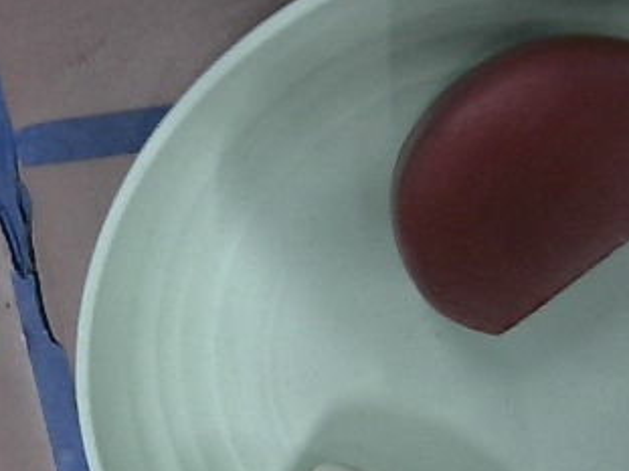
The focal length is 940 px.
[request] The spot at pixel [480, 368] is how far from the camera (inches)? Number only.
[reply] 8.8
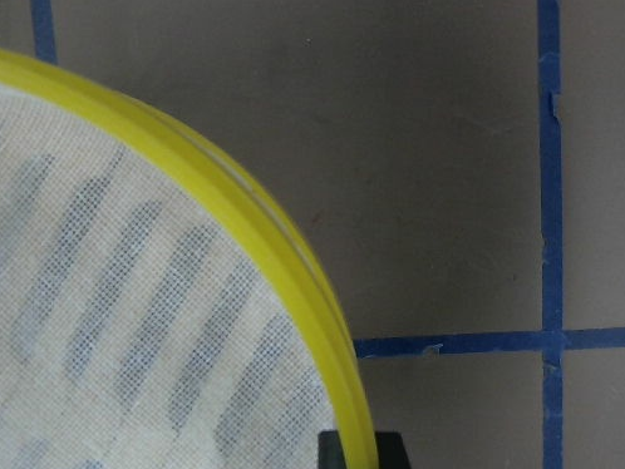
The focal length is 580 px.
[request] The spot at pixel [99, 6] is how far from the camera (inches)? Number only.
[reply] 11.1
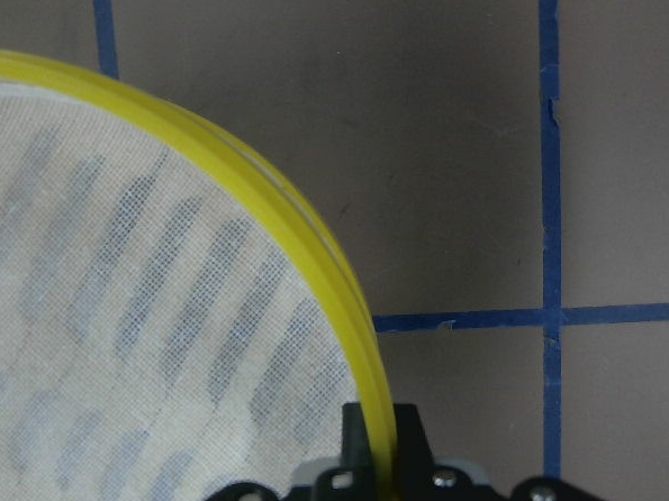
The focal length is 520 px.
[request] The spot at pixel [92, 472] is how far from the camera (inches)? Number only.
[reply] 6.5
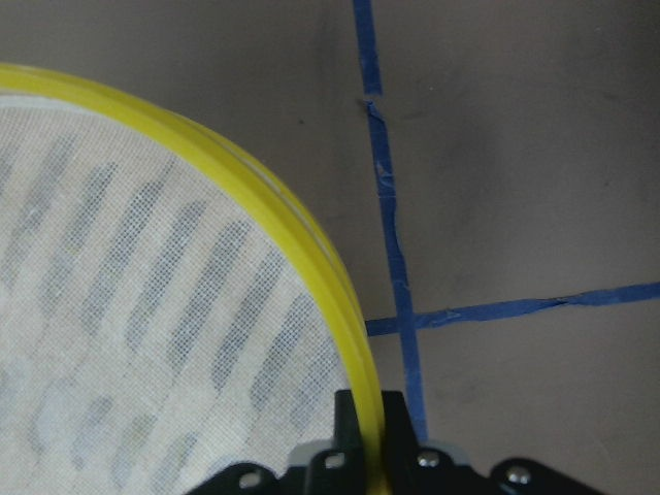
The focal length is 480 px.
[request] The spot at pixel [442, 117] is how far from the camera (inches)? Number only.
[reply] 10.7
